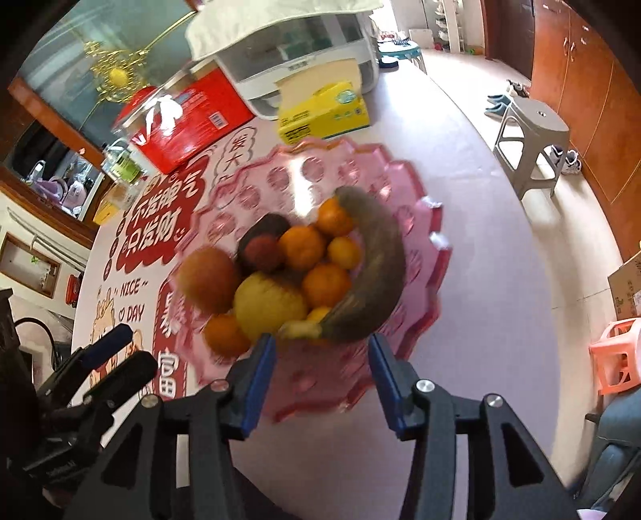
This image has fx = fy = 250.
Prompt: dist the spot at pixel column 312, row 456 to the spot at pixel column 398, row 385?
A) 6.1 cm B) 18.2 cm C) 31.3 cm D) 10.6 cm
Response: B)

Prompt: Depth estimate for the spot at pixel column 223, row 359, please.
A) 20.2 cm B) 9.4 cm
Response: A)

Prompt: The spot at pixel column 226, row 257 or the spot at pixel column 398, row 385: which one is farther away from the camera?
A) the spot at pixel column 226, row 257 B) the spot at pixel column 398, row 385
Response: A)

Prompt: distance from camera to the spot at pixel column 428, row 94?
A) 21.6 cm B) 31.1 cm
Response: B)

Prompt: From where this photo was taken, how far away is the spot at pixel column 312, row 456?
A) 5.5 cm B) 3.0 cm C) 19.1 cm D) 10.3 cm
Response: C)

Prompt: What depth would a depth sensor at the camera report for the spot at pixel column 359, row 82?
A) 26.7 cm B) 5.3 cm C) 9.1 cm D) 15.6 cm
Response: A)

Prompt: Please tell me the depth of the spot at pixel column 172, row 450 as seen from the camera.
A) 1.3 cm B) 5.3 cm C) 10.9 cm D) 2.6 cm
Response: B)

